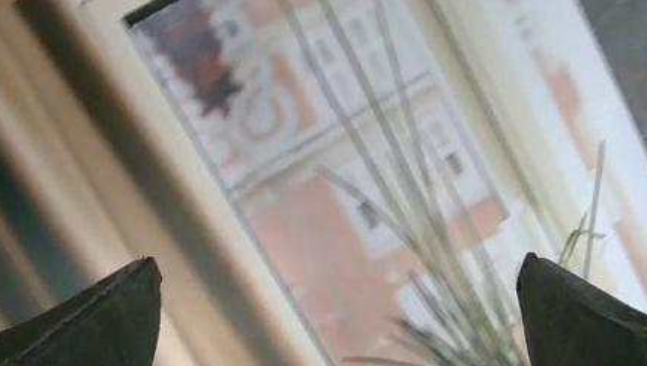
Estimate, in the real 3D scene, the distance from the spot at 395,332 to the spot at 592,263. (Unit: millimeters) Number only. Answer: 94
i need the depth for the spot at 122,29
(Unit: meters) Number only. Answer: 0.258
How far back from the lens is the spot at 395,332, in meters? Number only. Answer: 0.283
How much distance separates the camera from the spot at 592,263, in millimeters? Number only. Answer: 287
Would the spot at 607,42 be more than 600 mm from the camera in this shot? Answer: Nope
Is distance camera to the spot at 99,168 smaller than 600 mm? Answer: Yep
